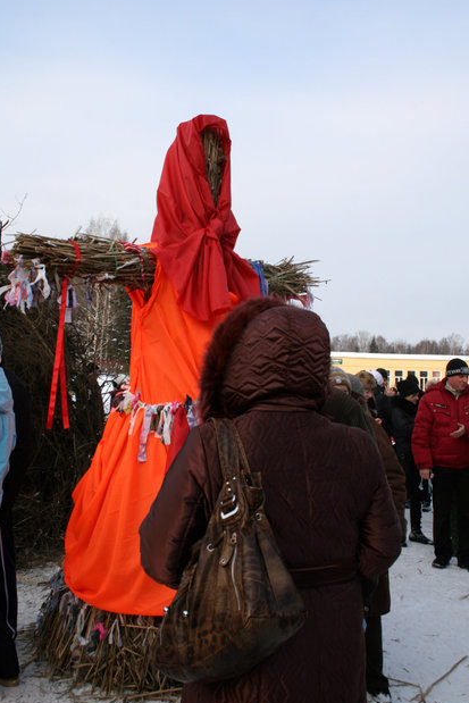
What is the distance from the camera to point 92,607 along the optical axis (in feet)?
10.3

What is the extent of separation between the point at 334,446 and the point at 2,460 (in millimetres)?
2076

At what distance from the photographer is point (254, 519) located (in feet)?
4.49

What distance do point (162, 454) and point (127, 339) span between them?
51.1 feet

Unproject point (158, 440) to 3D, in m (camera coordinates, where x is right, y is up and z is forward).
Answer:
(-0.42, -0.49, 3.13)

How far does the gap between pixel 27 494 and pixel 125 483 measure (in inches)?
104

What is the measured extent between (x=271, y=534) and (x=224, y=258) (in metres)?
2.25

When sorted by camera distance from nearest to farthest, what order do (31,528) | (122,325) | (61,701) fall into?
(61,701)
(31,528)
(122,325)

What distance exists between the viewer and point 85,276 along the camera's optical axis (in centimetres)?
323

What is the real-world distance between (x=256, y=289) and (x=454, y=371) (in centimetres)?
279

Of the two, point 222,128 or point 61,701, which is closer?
point 61,701

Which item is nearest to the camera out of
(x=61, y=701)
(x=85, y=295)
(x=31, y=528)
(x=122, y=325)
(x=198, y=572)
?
(x=198, y=572)

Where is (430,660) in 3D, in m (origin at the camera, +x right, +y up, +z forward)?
(1.21, -1.91, 3.53)

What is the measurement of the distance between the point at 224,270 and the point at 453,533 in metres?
4.26

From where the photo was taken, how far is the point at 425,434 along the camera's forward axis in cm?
552

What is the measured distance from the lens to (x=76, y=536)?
10.5 ft

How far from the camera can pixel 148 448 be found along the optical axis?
3.13 meters

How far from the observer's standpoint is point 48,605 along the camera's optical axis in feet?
11.1

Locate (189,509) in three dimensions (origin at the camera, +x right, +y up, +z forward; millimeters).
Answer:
(-116, -401, 1445)

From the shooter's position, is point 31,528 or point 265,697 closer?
point 265,697

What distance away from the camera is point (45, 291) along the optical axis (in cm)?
306

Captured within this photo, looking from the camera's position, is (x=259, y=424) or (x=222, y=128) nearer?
(x=259, y=424)

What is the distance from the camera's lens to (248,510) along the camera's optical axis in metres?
1.35
